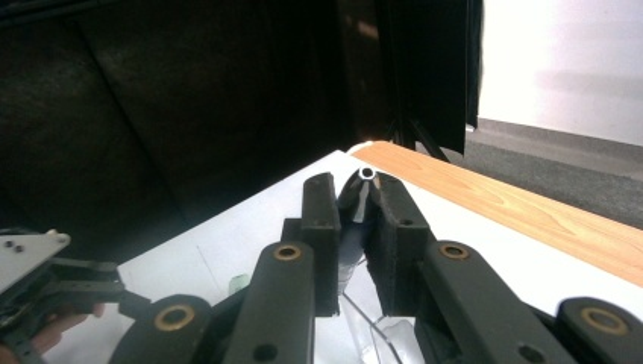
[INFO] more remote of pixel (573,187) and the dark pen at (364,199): pixel (573,187)
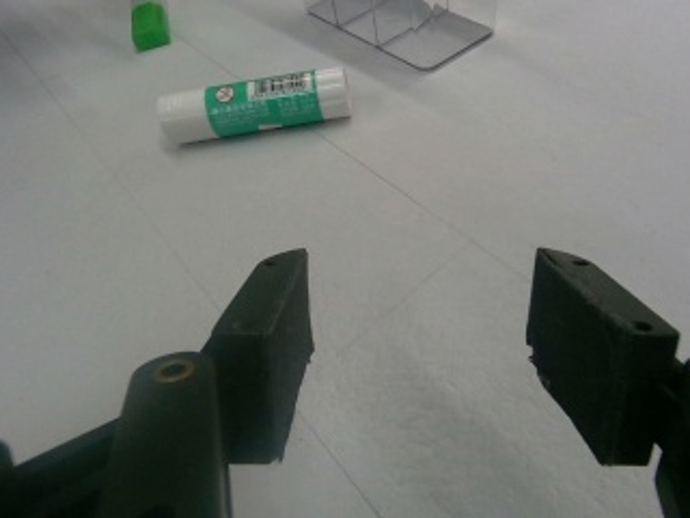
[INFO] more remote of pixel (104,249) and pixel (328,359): pixel (104,249)
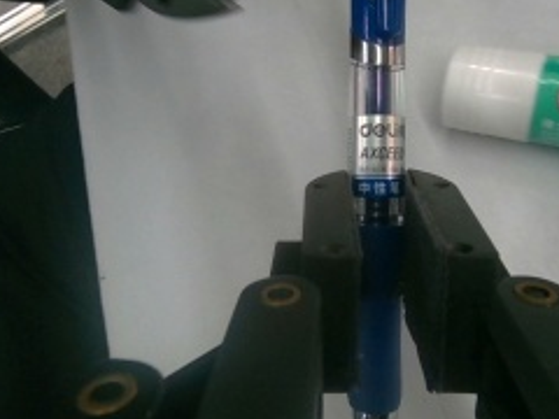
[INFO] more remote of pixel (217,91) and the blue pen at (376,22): pixel (217,91)
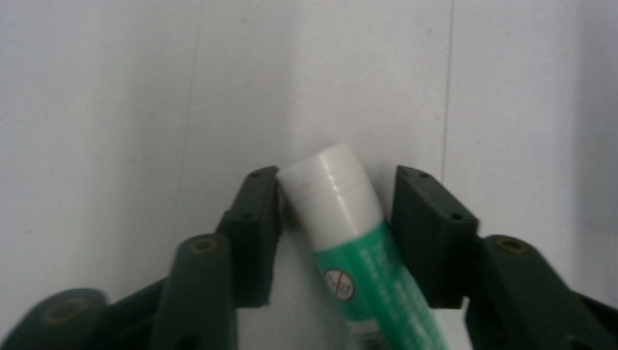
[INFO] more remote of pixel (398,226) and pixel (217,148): pixel (217,148)
